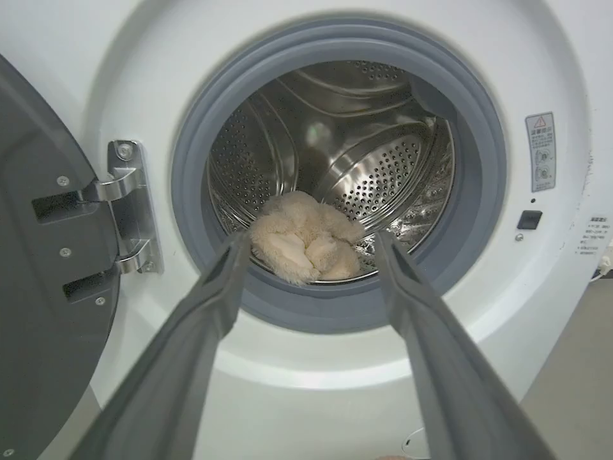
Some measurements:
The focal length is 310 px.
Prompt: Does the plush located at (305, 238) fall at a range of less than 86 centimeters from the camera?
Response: Yes

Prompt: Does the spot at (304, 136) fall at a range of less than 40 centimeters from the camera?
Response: No

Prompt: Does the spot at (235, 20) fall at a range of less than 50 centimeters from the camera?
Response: Yes

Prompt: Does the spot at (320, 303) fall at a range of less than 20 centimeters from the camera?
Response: No

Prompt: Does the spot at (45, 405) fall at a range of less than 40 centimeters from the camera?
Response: Yes

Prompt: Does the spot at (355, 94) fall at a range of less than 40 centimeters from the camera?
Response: No

